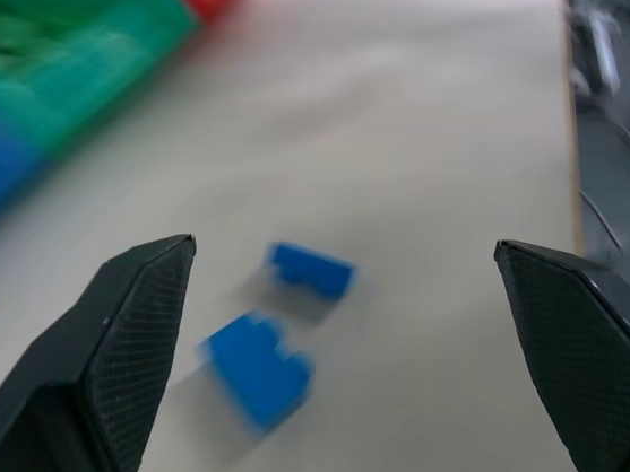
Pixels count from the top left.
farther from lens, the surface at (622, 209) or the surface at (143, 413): surface at (622, 209)
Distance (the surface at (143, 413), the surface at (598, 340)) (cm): 7
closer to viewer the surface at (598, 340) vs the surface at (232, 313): surface at (598, 340)
